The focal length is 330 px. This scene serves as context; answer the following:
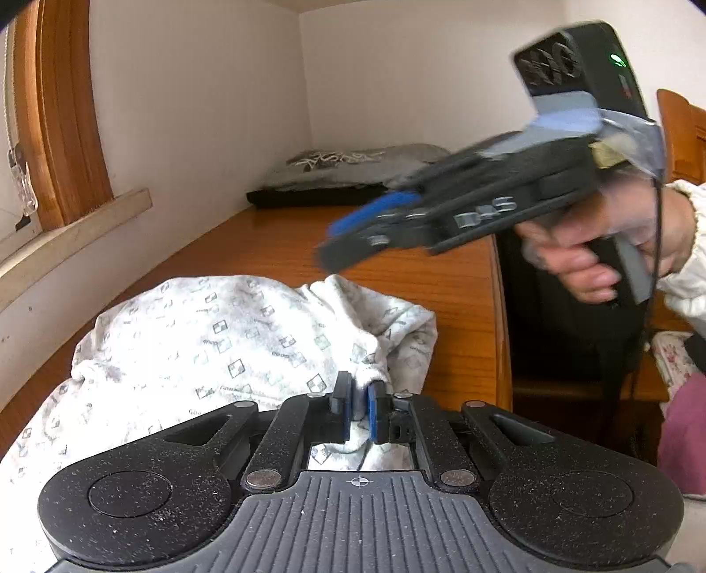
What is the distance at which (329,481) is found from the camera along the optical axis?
6.2 cm

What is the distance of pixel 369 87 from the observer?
68.1cm

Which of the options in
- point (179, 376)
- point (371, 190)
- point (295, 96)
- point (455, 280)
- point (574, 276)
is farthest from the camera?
point (295, 96)

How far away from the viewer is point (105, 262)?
322 mm

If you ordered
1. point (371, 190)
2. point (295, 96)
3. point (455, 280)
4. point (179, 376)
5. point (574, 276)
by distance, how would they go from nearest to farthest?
point (574, 276) < point (179, 376) < point (455, 280) < point (371, 190) < point (295, 96)

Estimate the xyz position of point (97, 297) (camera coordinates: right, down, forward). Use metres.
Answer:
(-0.324, -0.005, 0.315)

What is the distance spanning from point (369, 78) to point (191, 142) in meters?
0.47

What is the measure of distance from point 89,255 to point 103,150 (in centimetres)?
13.0

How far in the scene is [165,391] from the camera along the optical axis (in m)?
0.17

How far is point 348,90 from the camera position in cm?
69.5

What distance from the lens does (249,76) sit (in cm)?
51.2

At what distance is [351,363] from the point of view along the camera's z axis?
169 millimetres

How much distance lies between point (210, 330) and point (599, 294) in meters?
0.24

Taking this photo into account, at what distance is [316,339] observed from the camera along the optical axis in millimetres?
187

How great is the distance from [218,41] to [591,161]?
611 millimetres

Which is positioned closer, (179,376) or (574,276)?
(574,276)

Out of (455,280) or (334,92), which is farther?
(334,92)

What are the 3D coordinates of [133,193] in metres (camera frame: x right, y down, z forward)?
(-0.276, -0.132, 0.320)

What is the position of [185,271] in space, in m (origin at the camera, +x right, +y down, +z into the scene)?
(-0.228, -0.040, 0.389)

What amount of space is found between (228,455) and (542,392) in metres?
0.65

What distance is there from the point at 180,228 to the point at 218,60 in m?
0.31

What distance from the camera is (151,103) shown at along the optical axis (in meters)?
0.33

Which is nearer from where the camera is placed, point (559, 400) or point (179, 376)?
point (179, 376)
